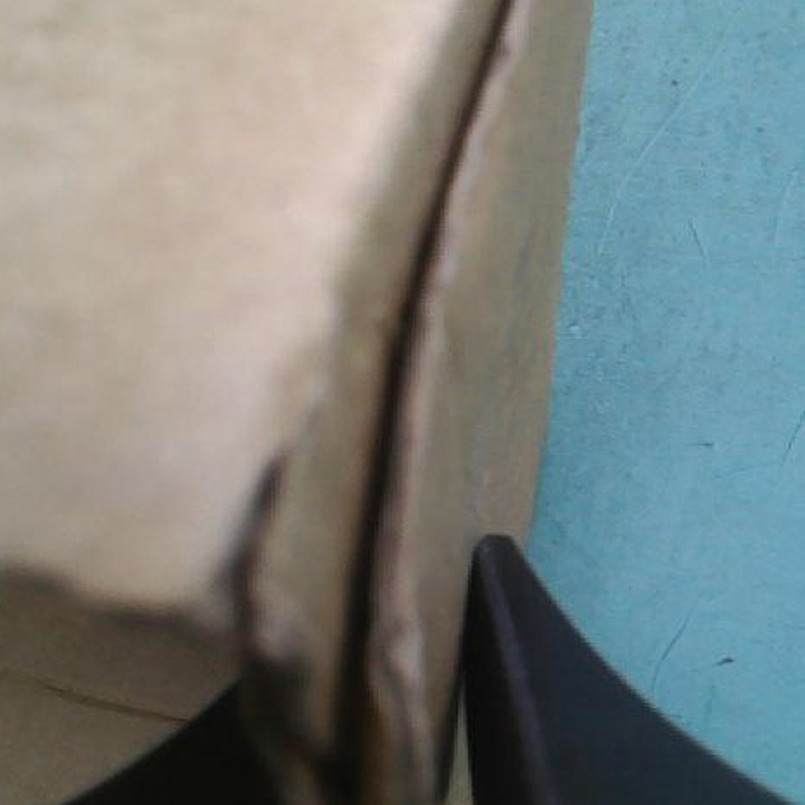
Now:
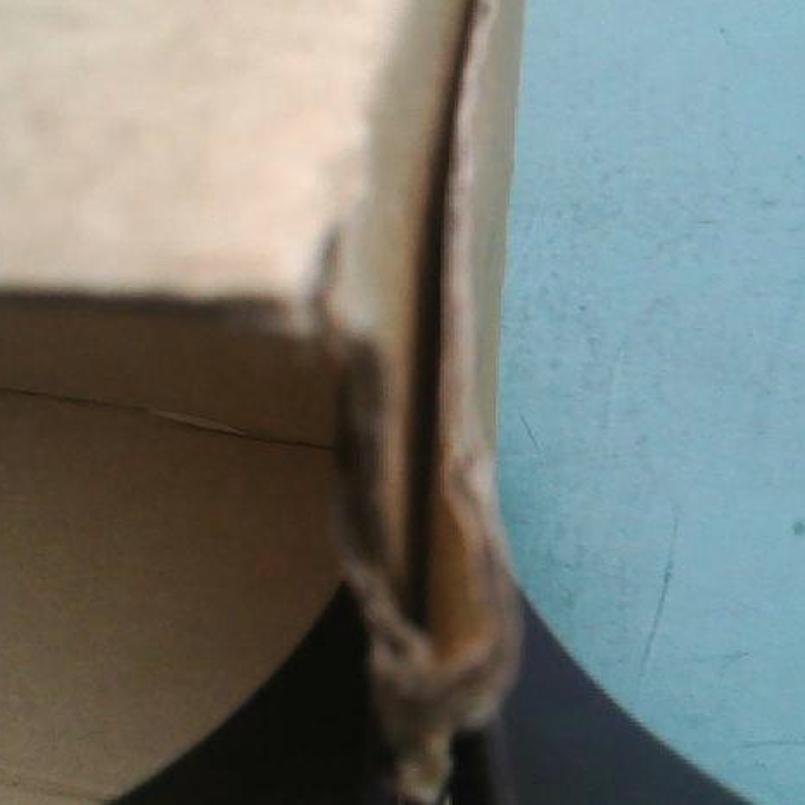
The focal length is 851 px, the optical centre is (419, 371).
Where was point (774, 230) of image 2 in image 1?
out of view
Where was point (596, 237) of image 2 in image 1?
[779, 66]
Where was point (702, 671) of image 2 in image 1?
out of view
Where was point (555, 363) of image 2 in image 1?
[726, 177]
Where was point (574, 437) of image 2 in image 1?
[738, 246]
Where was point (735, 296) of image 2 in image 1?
out of view
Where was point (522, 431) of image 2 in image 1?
[687, 235]
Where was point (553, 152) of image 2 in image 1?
out of view
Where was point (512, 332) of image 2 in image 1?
[685, 145]
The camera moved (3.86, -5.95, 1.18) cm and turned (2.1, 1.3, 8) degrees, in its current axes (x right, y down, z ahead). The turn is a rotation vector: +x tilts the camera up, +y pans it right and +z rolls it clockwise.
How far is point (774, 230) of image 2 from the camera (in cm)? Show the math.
Match in image 1: out of view, so can't triangulate
Depth ≈ 26.1 cm
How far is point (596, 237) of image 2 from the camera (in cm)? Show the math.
Match in image 1: (779, 66)
Lens distortion: small
Without the rotation = (779, 66) rotated by (-2.1, -1.3, -8) degrees = (709, 59)
Disparity in y = 59 − 237 = -178 px
Pixels from centre = 59 − 371 = -312 px
Depth = (focal length × move down − pixels from centre × move ahead) ÷ disparity = (851 × (-5.95) − (-312) × 1.18) ÷ (-178) = (-5063.45 − (-368.16)) ÷ (-178) = -4695.29 ÷ (-178) = 26.4 cm
